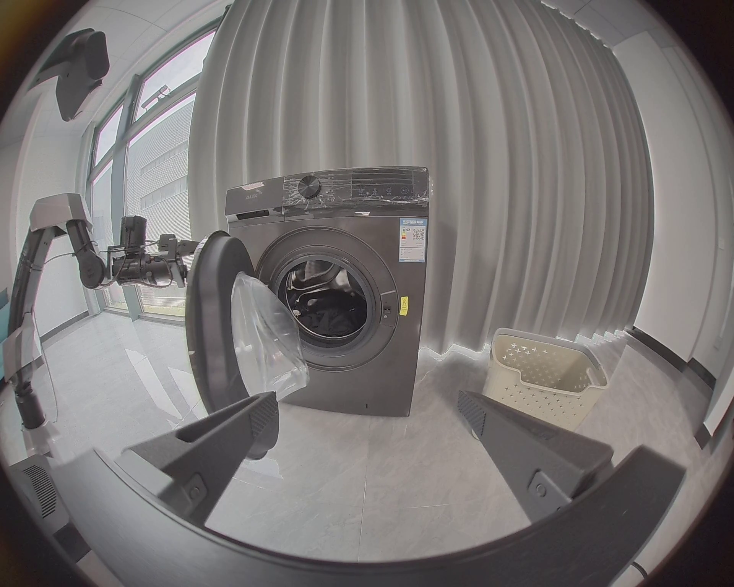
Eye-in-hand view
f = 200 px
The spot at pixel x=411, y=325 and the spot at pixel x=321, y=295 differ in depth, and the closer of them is the spot at pixel x=411, y=325.
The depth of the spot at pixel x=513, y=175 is 0.741 m.
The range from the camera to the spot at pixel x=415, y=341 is 0.566 m.
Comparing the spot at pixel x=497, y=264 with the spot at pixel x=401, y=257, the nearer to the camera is the spot at pixel x=401, y=257.
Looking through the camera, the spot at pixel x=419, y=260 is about 0.491 m away.
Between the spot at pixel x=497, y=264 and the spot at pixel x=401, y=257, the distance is 0.680 m.
